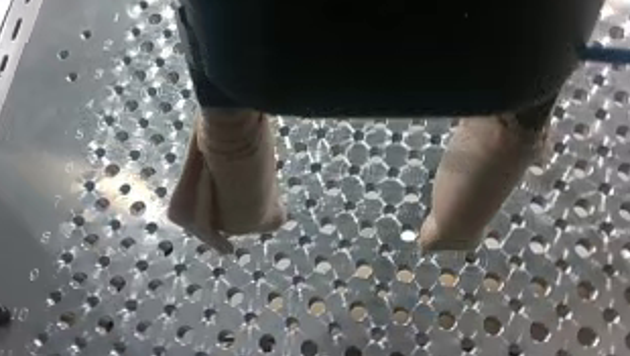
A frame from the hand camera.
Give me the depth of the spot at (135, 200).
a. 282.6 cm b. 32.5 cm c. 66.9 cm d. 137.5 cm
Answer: b
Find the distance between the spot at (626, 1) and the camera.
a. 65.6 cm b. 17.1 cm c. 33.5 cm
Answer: c
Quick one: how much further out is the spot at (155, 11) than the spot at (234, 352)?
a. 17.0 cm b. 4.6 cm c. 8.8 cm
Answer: c
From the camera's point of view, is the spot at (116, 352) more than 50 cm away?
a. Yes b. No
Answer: b
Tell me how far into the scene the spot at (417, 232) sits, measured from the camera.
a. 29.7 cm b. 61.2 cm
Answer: a
